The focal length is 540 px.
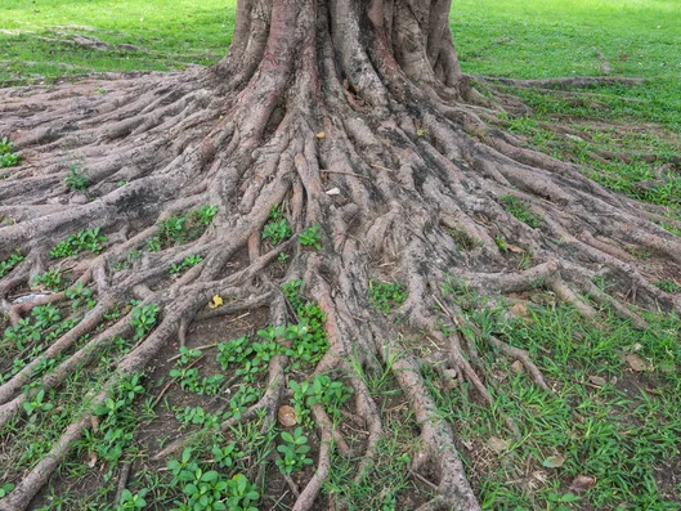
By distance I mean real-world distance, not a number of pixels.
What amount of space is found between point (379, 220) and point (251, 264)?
1.04 m

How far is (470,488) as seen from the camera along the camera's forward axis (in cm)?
269

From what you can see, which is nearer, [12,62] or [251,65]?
[251,65]

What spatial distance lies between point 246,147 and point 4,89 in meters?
5.46

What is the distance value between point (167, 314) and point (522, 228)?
280 centimetres

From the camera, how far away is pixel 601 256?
4225mm

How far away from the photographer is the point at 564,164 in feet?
18.2

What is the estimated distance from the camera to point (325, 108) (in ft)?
16.6

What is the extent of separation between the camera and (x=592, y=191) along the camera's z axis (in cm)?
530

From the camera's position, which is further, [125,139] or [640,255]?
[125,139]

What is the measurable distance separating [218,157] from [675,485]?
4.08 meters

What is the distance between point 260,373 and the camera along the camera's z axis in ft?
10.8

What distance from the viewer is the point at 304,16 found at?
506 centimetres

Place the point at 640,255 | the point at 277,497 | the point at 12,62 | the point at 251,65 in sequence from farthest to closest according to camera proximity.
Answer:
1. the point at 12,62
2. the point at 251,65
3. the point at 640,255
4. the point at 277,497

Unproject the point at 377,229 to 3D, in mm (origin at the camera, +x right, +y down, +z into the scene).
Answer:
(287, -197, 4140)

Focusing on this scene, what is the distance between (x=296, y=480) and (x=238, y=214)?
2208mm

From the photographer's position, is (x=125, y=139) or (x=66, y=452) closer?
(x=66, y=452)

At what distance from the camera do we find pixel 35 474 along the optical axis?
2.78m

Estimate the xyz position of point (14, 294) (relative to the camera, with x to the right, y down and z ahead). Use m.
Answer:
(-2.38, 0.28, 4.00)

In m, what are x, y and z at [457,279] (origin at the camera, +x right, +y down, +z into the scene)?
(0.84, 0.17, 3.85)

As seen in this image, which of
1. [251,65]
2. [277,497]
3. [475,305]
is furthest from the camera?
[251,65]

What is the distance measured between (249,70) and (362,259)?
2.60 metres

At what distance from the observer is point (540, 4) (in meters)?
22.1
